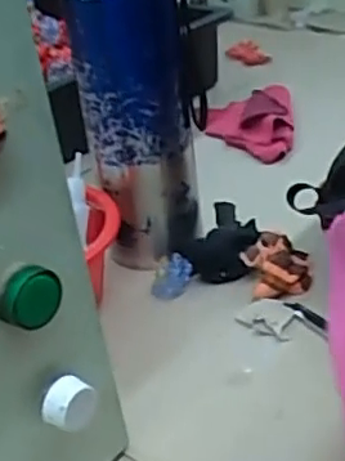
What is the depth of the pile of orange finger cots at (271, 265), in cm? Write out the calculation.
Opposite edges: (239, 256), (309, 256)
True span ≈ 5.2 cm
Apparent span = 309 − 239 = 70 px
Focal length ≈ 730 px
Depth = focal length × true span ÷ apparent span = 730 × 5.2 ÷ 70 = 54.2 cm
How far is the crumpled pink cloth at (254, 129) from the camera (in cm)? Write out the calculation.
Opposite edges: (204, 130), (294, 130)
True span ≈ 9.8 cm
Apparent span = 294 − 204 = 90 px
Depth = focal length × true span ÷ apparent span = 730 × 9.8 ÷ 90 = 79.5 cm
